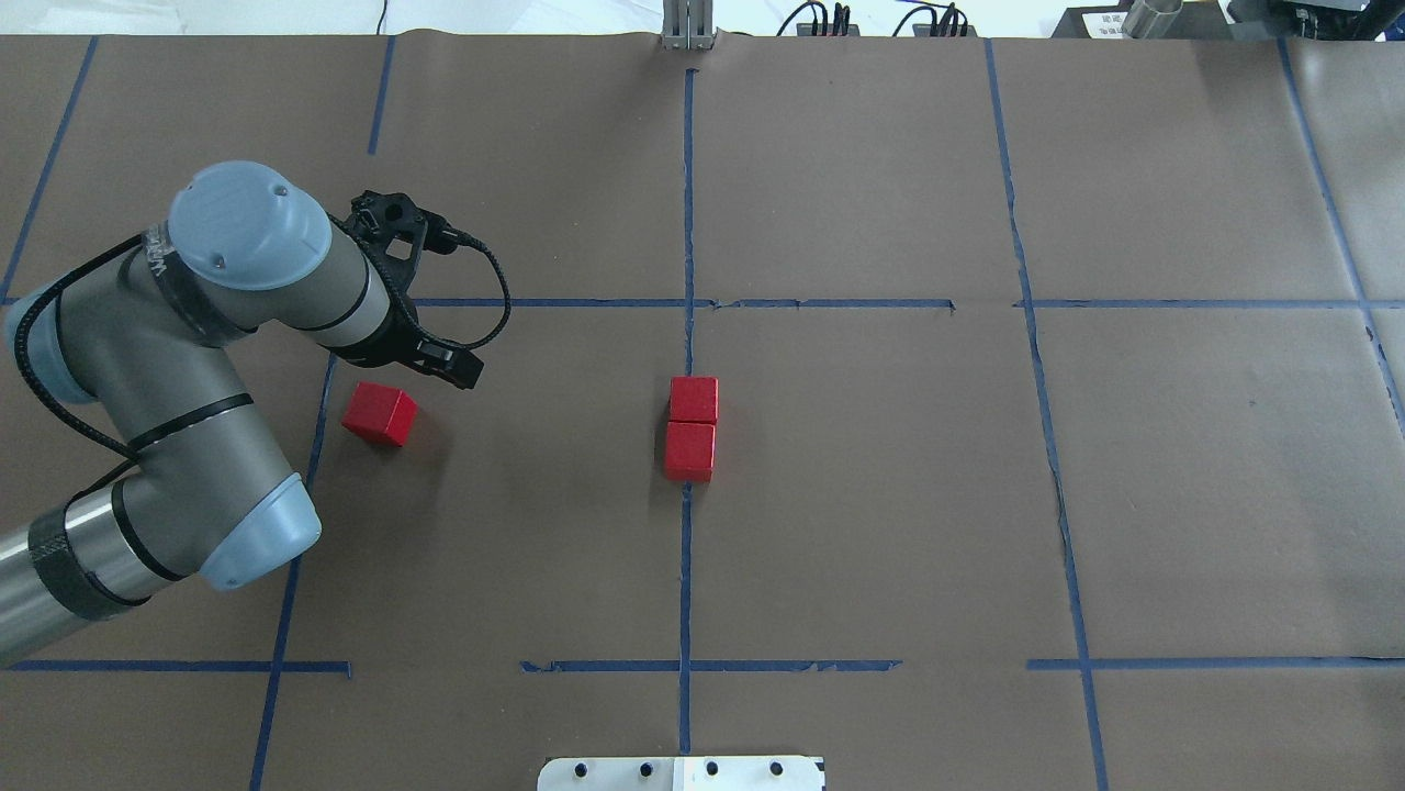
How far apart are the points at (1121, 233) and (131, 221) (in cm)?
120.3
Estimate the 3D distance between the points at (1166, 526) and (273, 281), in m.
0.850
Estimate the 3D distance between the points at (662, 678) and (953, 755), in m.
0.287
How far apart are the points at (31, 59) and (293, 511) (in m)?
0.971
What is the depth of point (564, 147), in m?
0.978
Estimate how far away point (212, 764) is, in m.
0.716
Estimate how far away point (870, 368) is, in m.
0.869
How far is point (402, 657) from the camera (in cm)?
75.8
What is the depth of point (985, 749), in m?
0.734
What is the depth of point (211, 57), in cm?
102.2
